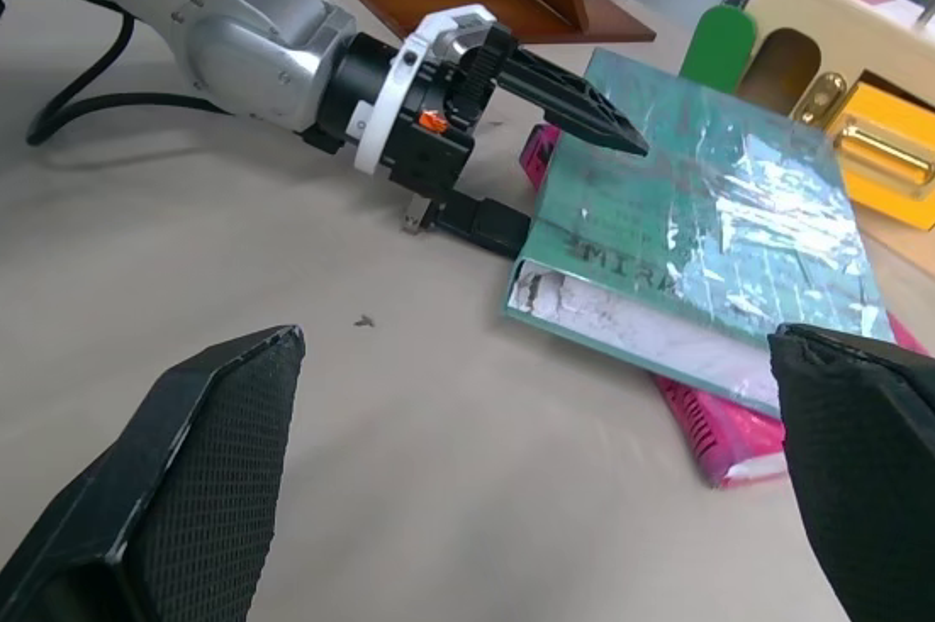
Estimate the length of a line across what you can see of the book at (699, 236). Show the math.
True span ~ 15.8 cm
Edges: (545, 178), (883, 307)
Span in the image = sqrt((883 - 545)**2 + (307 - 178)**2) = 362 px
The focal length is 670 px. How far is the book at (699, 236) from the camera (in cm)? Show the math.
Depth = focal length * true span / span in the image = 670 * 15.8 / 362 = 29.2 cm
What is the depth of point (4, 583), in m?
0.056
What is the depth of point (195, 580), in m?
0.066
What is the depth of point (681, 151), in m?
0.345
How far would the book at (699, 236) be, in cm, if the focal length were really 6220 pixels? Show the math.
Depth = focal length * true span / span in the image = 6220 * 15.8 / 362 = 271.5 cm
